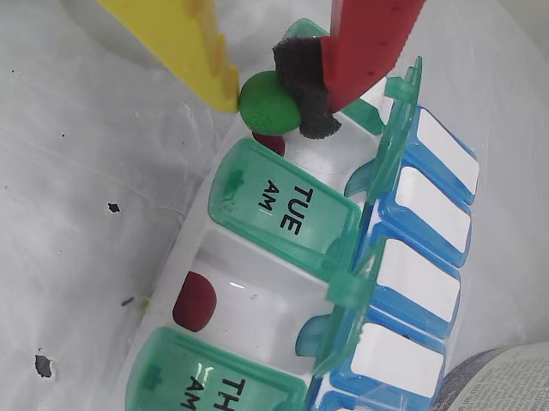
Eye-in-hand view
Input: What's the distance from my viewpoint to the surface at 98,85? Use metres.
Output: 0.120 metres
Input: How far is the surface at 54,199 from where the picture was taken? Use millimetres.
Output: 110 millimetres
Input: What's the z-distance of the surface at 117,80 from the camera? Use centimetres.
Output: 12.3 centimetres
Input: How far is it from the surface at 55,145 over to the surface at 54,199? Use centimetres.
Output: 2.9 centimetres
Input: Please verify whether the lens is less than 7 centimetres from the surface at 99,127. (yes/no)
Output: no
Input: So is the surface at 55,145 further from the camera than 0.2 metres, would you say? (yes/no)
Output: no
